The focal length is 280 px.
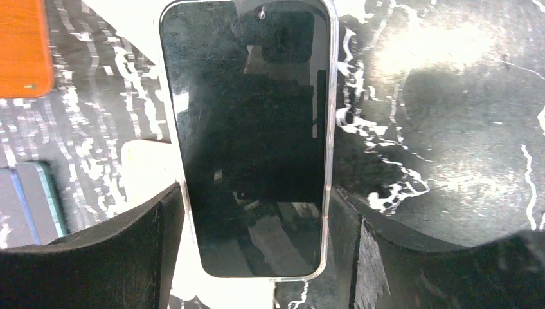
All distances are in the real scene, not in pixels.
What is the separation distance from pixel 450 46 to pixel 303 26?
0.084m

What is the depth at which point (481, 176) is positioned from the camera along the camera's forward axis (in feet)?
0.486

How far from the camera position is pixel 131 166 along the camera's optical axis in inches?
10.61

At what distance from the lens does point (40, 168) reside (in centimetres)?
34.3

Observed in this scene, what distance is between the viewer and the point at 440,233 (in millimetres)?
164

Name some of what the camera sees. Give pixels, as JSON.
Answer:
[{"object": "clear case", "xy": [250, 135]}]

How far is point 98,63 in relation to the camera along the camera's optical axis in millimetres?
262

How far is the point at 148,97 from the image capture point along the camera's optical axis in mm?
244

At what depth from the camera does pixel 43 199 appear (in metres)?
0.356

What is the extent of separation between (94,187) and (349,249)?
31.0 centimetres

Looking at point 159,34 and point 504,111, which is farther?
point 504,111

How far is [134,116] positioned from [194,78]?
0.166m

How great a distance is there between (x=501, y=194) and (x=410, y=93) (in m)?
0.071

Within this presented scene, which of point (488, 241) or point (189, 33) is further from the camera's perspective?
point (488, 241)

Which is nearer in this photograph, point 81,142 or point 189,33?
point 189,33

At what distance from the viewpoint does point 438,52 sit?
144 mm

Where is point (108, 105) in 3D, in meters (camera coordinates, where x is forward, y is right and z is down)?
(0.270, -0.160, -0.051)

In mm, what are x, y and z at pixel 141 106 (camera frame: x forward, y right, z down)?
(250, -119, -46)
